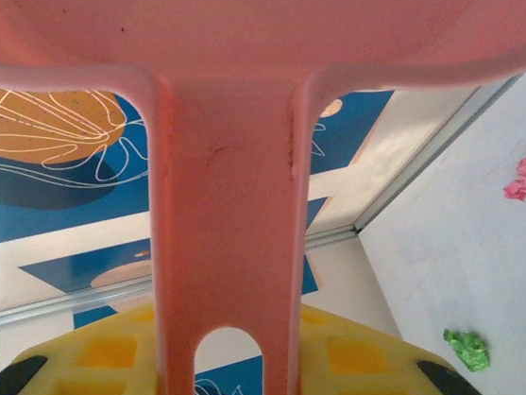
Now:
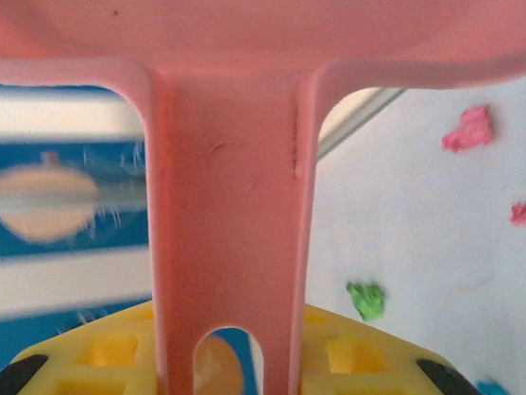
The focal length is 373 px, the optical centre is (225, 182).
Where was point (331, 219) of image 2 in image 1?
[413, 263]
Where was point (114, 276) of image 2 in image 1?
[213, 343]
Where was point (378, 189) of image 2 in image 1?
[453, 234]
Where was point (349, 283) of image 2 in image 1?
[446, 331]
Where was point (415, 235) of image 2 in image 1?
[504, 282]
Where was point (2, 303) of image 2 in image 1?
hidden
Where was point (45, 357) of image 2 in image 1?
on the gripper
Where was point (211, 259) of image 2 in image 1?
moved
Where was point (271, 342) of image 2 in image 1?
moved
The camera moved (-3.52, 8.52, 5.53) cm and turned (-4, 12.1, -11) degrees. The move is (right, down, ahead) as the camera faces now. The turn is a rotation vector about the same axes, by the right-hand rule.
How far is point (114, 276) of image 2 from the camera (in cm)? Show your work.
Same point in image 1: (213, 343)
Lens distortion: small
Corrected for the turn = (213, 343) rotated by (4, -12.1, 11) degrees = (105, 306)
Parallax in y = 306 - 276 = 30 px
Pixels from centre = 306 - 182 = 124 px
Depth = (focal length * move down - pixels from centre * move ahead) / parallax = (373 * 8.52 - 124 * 5.53) / 30 = (3177.96 - 685.72) / 30 = 2492.24 / 30 = 83.1 cm
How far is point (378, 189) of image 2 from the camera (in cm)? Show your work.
Same point in image 1: (453, 234)
Lens distortion: small
Corrected for the turn = (453, 234) rotated by (4, -12.1, 11) degrees = (345, 235)
Parallax in y = 235 - 189 = 46 px
Pixels from centre = 235 - 182 = 53 px
Depth = (focal length * move down - pixels from centre * move ahead) / parallax = (373 * 8.52 - 53 * 5.53) / 46 = (3177.96 - 293.09) / 46 = 2884.87 / 46 = 62.7 cm
